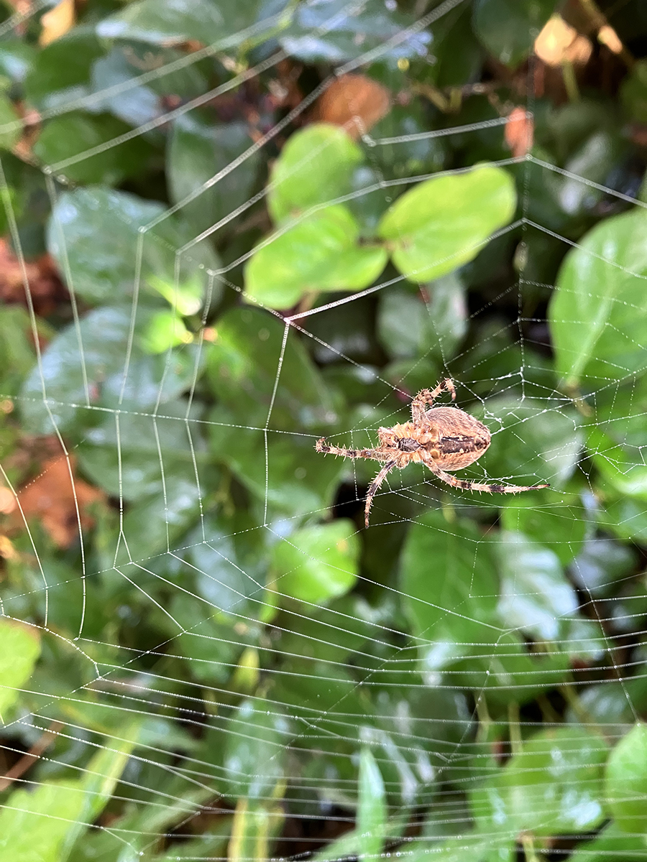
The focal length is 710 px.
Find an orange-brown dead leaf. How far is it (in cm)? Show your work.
Position in the image: (57, 501)
Endpoints: (55, 457), (61, 547)
Apparent size = √((61 - 55)² + (547 - 457)²) = 90 px
Real size ≈ 3.8 cm
Distance from the camera = focal length · real size / apparent size = 710 · 3.8 / 90 = 30.0 cm
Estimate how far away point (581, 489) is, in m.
0.222
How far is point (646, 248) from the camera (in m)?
0.204
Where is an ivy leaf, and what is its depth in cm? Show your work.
Position in the image: (312, 260)
Endpoints: (245, 281), (381, 248)
Apparent size = √((381 - 245)² + (281 - 248)²) = 140 px
Real size ≈ 4.3 cm
Distance from the camera = focal length · real size / apparent size = 710 · 4.3 / 140 = 21.8 cm
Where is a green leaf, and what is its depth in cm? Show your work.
Position in the image: (115, 245)
Endpoints: (47, 228), (215, 267)
Apparent size = √((215 - 47)² + (267 - 228)²) = 172 px
Real size ≈ 5.8 cm
Distance from the camera = focal length · real size / apparent size = 710 · 5.8 / 172 = 23.9 cm
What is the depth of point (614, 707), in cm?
22.9
